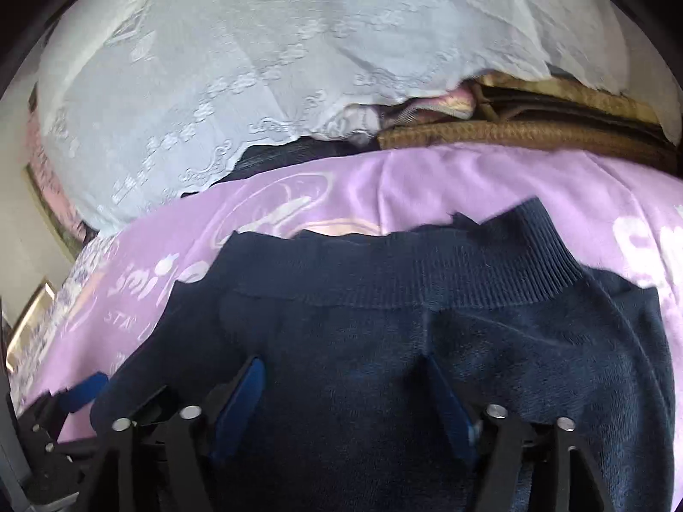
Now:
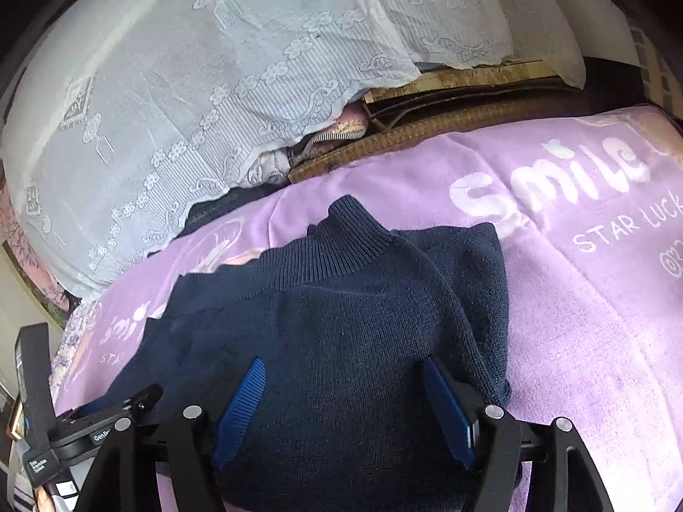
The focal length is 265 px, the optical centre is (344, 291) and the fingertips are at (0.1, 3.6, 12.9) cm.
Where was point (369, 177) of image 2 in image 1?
[523, 175]
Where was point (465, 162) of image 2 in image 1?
[622, 199]
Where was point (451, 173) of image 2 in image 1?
[612, 206]
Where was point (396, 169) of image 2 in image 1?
[548, 175]
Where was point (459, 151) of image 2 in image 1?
[614, 184]
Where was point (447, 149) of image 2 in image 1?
[599, 174]
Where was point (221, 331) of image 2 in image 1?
[320, 345]
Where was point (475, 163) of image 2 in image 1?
[632, 206]
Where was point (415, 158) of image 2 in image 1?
[566, 170]
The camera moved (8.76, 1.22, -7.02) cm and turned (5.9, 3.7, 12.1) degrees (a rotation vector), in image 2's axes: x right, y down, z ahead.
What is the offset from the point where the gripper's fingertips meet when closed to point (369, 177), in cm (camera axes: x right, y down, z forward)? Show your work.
In image 1: (523, 175)
Lens distortion: too large to triangulate
Estimated depth: about 26.0 cm
Right of the camera: about 2.6 cm
Down from the camera: about -12.0 cm
Offset = (right, down, depth) - fingertips = (2.6, -12.0, 26.0) - (0.1, 3.6, 12.9) = (2.5, -15.6, 13.1) cm
Is that point where the fingertips would close? no
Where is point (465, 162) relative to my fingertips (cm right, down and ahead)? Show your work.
In image 1: (622, 199)
Lens distortion: too large to triangulate
Estimated depth: about 20.3 cm
Right of the camera: about 11.0 cm
Down from the camera: about -11.7 cm
Offset = (right, down, depth) - fingertips = (11.0, -11.7, 20.3) - (0.1, 3.6, 12.9) = (10.9, -15.3, 7.4) cm
Is that point where the fingertips would close? no
